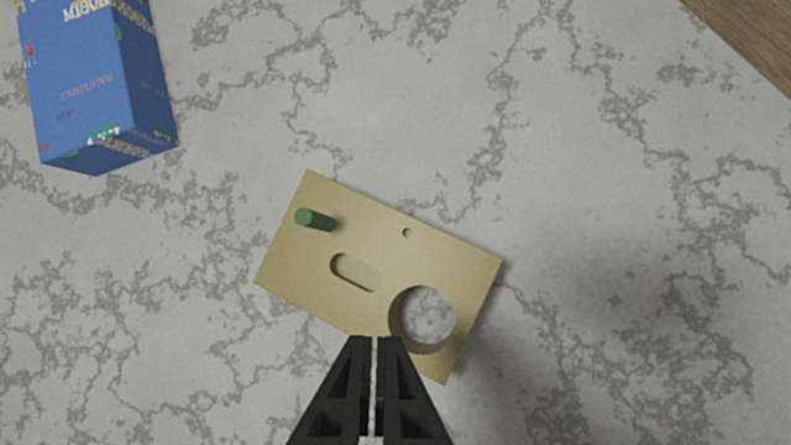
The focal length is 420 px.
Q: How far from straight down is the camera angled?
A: approximately 12°
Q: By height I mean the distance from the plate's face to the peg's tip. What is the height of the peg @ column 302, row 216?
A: approximately 1.3 inches
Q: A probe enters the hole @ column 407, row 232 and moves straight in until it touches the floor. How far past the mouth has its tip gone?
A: approximately 0.2 inches
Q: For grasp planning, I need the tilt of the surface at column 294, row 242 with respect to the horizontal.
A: approximately 0°
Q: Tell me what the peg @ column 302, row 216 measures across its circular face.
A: approximately 0.3 inches
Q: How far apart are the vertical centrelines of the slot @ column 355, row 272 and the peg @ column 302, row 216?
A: approximately 1.0 inches
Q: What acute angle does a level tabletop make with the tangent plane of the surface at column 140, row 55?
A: approximately 90°
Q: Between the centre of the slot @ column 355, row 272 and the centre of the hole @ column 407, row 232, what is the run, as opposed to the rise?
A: approximately 1.2 inches
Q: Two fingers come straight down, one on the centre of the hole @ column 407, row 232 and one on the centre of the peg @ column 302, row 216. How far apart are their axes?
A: approximately 1.5 inches
